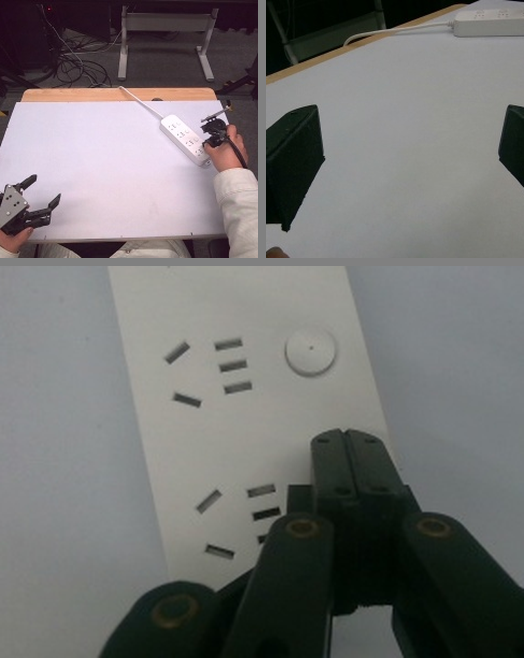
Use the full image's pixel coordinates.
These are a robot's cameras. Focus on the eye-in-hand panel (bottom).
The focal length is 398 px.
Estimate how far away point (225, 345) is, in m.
0.110
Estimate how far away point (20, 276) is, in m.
0.139
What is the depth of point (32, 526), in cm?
13.0
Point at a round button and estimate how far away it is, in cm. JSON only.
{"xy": [309, 350], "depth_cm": 11.1}
